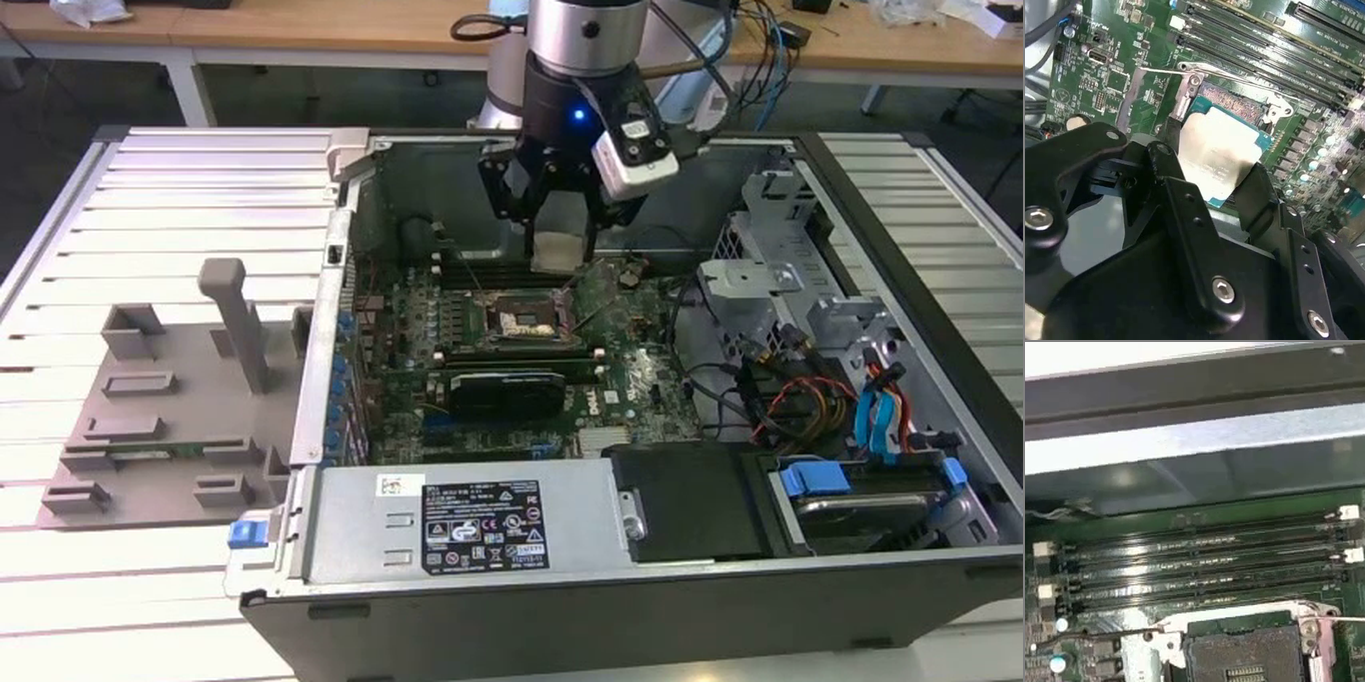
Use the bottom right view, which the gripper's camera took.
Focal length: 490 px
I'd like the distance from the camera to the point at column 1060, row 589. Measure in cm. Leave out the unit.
24.7
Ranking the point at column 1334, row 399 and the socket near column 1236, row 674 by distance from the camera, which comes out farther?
socket near column 1236, row 674
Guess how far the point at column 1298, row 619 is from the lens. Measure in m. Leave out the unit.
0.237
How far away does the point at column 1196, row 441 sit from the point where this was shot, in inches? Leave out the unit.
4.1
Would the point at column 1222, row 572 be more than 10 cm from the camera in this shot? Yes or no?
Yes
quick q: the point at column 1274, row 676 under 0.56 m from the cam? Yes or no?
Yes
